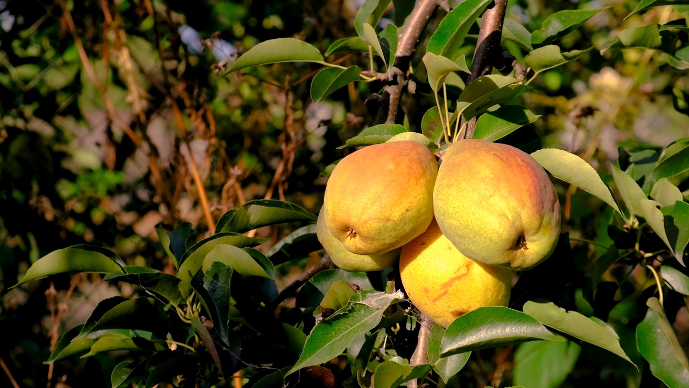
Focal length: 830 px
Quick check: width of the cluster of pear located at [440, 220] (cm)? Answer: About 12.8 cm, judging by the image.
Does a 10 cm opening suffice to grasp the ripe pear located at [497, 205] across its width? (Y/N) Answer: Y
